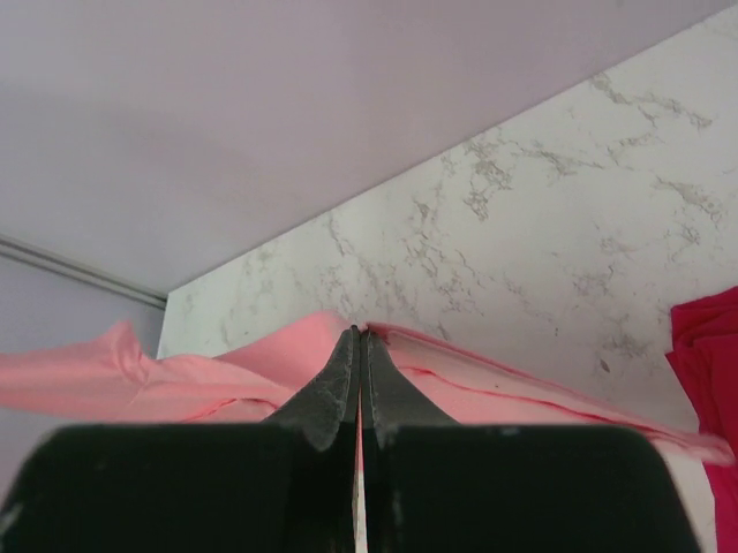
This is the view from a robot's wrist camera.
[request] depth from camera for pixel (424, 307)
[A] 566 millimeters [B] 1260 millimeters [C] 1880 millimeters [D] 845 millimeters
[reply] A
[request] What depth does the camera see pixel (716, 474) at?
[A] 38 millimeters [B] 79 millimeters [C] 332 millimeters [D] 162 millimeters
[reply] C
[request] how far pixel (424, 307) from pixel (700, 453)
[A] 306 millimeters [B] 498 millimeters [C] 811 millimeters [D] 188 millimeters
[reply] A
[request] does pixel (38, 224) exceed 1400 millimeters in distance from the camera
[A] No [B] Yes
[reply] A
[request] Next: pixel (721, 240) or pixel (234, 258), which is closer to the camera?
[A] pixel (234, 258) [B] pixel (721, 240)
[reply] B
